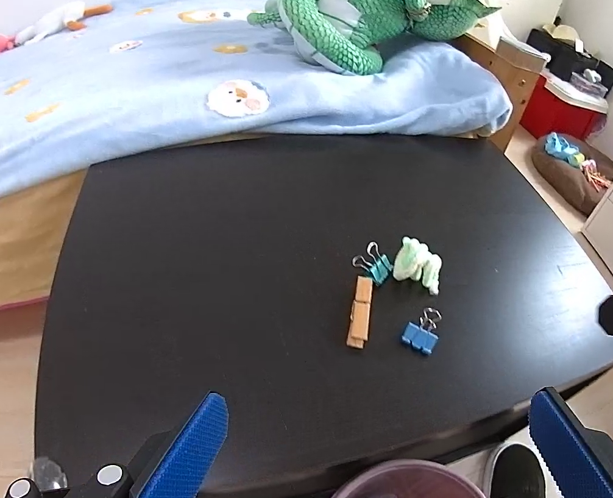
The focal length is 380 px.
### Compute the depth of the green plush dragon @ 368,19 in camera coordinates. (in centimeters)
51.0cm.

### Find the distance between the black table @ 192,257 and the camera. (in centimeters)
33.0cm.

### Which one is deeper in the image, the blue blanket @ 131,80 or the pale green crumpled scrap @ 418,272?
The blue blanket.

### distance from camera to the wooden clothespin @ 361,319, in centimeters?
27.9cm.

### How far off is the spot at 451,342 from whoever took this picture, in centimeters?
27.9cm.

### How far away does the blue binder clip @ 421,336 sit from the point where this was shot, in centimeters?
27.3cm.

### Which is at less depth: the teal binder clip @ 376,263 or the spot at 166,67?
The teal binder clip @ 376,263.

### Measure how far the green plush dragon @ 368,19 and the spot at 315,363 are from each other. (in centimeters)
51.7cm.

